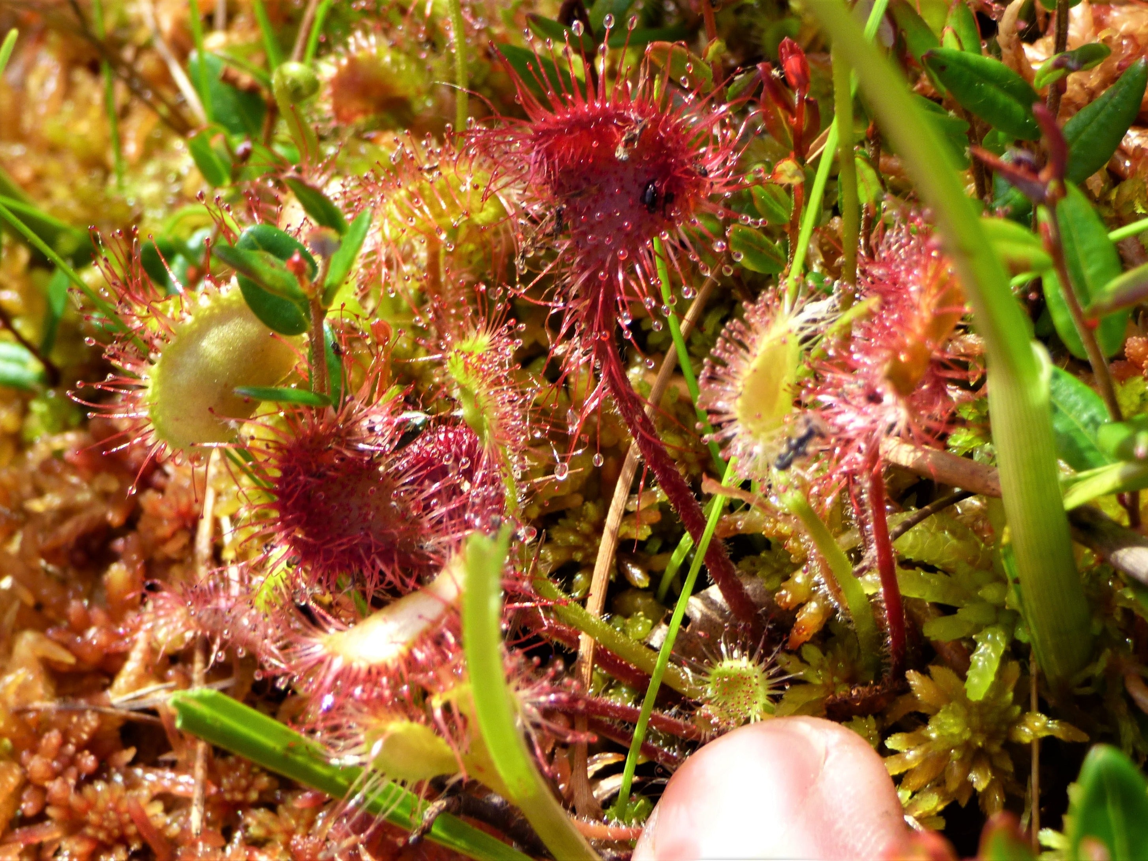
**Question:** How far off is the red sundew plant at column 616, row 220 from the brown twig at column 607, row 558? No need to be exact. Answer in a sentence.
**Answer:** I get 2 centimetres.

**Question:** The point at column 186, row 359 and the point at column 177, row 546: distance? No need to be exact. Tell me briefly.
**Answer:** Straight line: 3 centimetres.

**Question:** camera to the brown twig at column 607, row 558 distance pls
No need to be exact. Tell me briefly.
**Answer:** Approximately 9 centimetres.

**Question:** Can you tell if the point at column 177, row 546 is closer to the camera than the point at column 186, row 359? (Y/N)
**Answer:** N.

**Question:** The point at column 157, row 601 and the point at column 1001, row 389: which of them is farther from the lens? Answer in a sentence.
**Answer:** The point at column 157, row 601 is farther.

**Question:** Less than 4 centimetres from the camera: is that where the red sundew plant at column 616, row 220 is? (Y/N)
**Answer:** N.

